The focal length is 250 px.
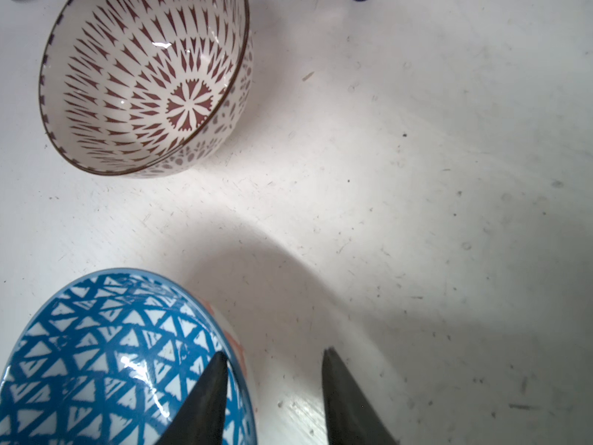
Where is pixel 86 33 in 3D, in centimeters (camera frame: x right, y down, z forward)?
(-11.8, -10.0, 12.9)

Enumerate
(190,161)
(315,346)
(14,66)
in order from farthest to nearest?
(14,66) → (315,346) → (190,161)

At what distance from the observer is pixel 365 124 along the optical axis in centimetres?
14.5

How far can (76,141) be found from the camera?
0.119 m

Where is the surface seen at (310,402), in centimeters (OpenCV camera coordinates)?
(0.7, 8.7, 13.1)

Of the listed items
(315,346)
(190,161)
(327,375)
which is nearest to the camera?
(327,375)

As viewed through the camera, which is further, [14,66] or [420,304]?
[14,66]

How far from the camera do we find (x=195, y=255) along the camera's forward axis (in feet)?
0.493

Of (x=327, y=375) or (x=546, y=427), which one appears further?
(x=546, y=427)

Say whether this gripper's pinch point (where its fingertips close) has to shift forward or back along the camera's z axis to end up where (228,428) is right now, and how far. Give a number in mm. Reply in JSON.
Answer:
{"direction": "forward", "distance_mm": 21}

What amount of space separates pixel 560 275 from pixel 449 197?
54mm

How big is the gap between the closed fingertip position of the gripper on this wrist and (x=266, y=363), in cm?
4.9

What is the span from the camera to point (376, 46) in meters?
0.151

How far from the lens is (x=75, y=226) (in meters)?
0.168

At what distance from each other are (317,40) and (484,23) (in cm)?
9.0

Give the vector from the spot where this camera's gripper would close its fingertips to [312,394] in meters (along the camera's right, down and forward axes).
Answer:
(0.017, 0.034, 0.037)

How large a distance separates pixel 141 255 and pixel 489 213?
0.199 m

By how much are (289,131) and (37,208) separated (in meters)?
0.202

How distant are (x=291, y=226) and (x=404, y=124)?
0.081 metres

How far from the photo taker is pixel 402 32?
15.0cm

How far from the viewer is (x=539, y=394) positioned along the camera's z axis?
11.8 cm

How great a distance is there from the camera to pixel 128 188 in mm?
165

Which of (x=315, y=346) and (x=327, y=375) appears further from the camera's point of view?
(x=315, y=346)

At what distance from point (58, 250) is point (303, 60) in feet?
0.696

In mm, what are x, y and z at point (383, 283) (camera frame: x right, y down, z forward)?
(44, 29, 133)

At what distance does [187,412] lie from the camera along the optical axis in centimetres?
6.4

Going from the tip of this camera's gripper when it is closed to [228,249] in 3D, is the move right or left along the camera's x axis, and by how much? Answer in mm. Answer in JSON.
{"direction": "left", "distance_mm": 32}
